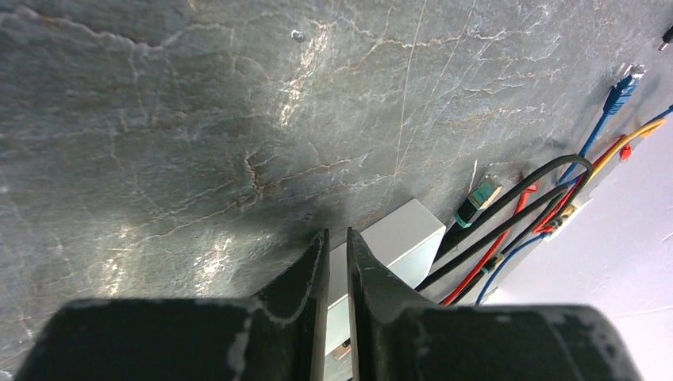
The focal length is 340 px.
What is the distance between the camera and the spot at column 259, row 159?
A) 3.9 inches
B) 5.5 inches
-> A
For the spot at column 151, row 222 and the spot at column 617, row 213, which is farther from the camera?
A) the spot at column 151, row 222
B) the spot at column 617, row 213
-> B
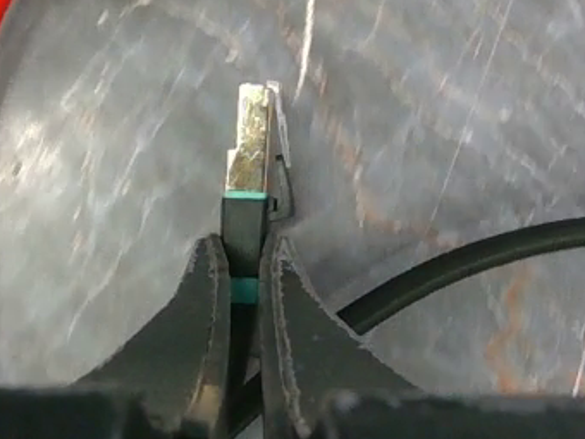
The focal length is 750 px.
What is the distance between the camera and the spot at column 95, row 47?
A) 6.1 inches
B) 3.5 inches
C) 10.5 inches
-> A
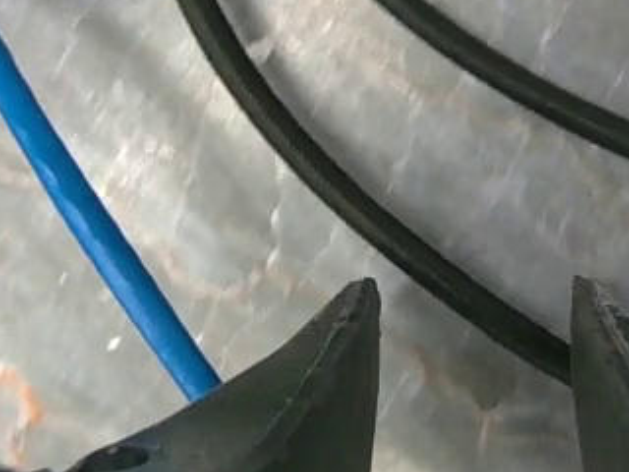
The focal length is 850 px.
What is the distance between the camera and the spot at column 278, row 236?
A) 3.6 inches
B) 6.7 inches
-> B
